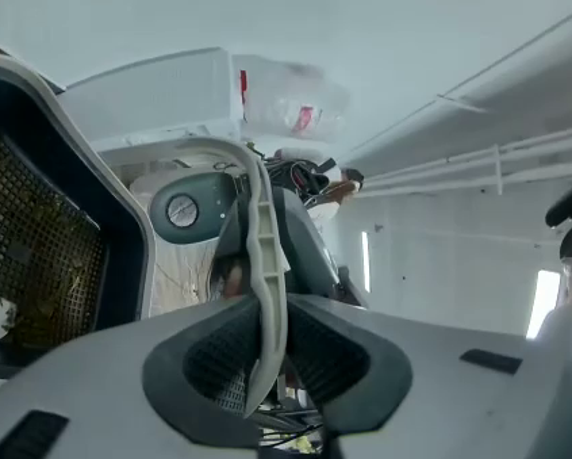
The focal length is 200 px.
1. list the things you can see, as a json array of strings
["gripper fingers", "curved ribbed plastic strip", "dark mesh basket", "grey-green panel with a round dial", "clear plastic bag", "white pipes", "lights", "cables"]
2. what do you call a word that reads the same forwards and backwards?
it's called a palindrome.
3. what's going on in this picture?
a gripper is holding a curved, pale ribbed plastic strip in a white-walled room, with a dark basket and some clutter around it.
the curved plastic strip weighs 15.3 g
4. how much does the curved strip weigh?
15.3 g
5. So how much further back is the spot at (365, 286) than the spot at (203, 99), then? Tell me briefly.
Approximately 3576 mm.
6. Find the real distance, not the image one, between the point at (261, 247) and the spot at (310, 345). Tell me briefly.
Straight line: 56 mm.
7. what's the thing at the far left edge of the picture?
it's a dark basket with a mesh bottom and a pale rim.
